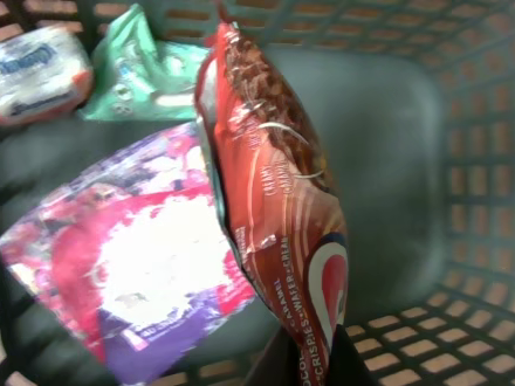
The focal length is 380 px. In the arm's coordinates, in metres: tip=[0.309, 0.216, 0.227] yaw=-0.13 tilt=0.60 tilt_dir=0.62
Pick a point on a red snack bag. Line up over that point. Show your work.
Red snack bag: at (279, 223)
Where the gripper would land: (193, 254)
Offset right in the image ≈ -0.012 m (as if seen from straight overhead; perspective puts the point's pixel right of the landing spot)
Offset up in the image ≈ 0.032 m
Image right, in the arm's axes = (cos(yaw), sin(yaw)) = (cos(-0.13), sin(-0.13)) = (0.992, -0.130)
Image up, in the arm's axes = (-sin(yaw), cos(yaw)) = (0.130, 0.992)
Move = offset right × image right + offset up × image up = -0.012 × (0.992, -0.130) + 0.032 × (0.130, 0.992) = (-0.008, 0.033) m
Target = tip + move = (0.309, 0.216) + (-0.008, 0.033) = (0.301, 0.249) m
Distance to move = √((-0.008)² + 0.033²) = 0.034 m
Lined up already (within 0.02 m)? 0.034 ≥ 0.02, so no
